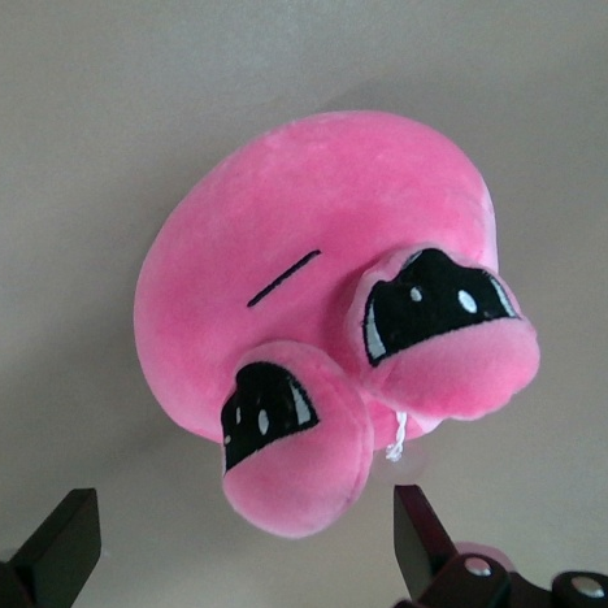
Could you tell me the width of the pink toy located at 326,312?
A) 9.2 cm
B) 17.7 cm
B
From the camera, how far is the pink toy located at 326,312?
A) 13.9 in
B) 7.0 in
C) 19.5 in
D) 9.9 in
B
